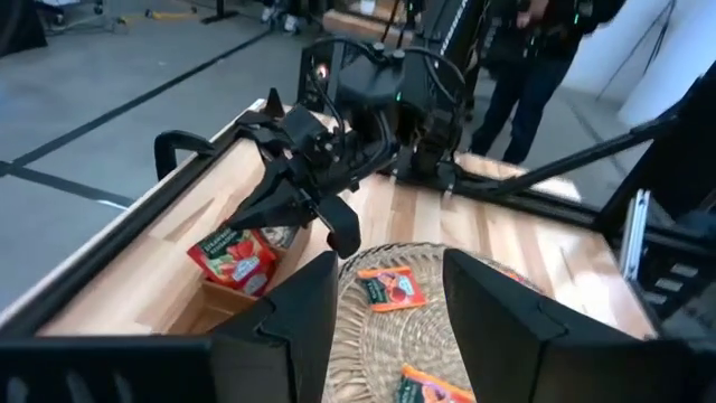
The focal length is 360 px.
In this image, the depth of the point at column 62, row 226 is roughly 5 ft.
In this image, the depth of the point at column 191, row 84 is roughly 10 ft.
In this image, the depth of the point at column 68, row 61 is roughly 10 ft.
